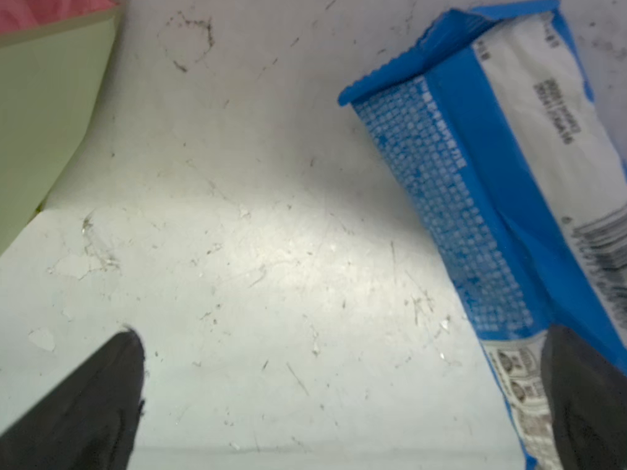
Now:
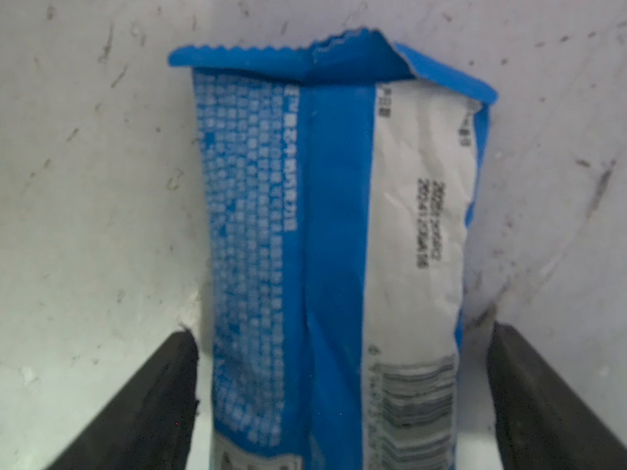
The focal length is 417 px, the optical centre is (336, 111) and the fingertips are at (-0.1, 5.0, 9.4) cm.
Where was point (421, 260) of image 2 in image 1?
[565, 138]
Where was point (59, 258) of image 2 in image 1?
[274, 129]
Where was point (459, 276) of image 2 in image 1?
[604, 137]
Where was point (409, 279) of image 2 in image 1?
[563, 155]
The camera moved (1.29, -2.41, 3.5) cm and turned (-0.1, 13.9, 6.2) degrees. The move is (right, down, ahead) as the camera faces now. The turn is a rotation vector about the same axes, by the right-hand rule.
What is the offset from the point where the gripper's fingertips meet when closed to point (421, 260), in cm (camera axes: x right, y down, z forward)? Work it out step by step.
Match in image 1: (565, 138)
Lens distortion: small
Corrected for the turn = (565, 138) rotated by (0.1, -13.9, -6.2) degrees = (448, 117)
Parallax in y = 117 - 260 = -143 px
Pixels from centre = 117 - 111 = 6 px
Depth = (focal length · move down - pixels from centre · move ahead) / parallax = (417 · (-2.41) - 6 · 3.5) / (-143) = (-1004.97 - 21) / (-143) = -1025.97 / (-143) = 7.2 cm
Right of the camera ≈ 1.5 cm
Down from the camera ≈ 2.4 cm
Offset = (right, down, depth) - fingertips = (1.5, 2.4, 7.2) - (-0.1, 5.0, 9.4) = (1.6, -2.6, -2.2) cm
Would closing now pinch that exact spot? no
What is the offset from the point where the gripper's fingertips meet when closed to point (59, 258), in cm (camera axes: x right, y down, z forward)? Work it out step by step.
Match in image 1: (274, 129)
Lens distortion: small
Corrected for the turn = (274, 129) rotated by (0.1, -13.9, -6.2) degrees = (167, 142)
Parallax in y = 142 - 258 = -116 px
Pixels from centre = 142 - 111 = 31 px
Depth = (focal length · move down - pixels from centre · move ahead) / parallax = (417 · (-2.41) - 31 · 3.5) / (-116) = (-1004.97 - 108.5) / (-116) = -1113.47 / (-116) = 9.6 cm
Right of the camera ≈ -6.4 cm
Down from the camera ≈ 3.2 cm
Offset = (right, down, depth) - fingertips = (-6.4, 3.2, 9.6) - (-0.1, 5.0, 9.4) = (-6.3, -1.8, 0.2) cm
Would closing now pinch that exact spot? no
